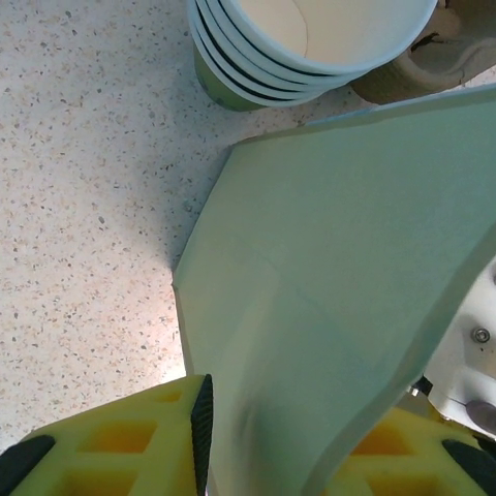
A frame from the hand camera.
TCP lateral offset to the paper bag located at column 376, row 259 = right: 2.5 centimeters
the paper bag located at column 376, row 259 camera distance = 7.8 centimeters
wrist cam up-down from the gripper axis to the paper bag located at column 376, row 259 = up: 3.5 centimeters
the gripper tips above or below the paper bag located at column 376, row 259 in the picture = below
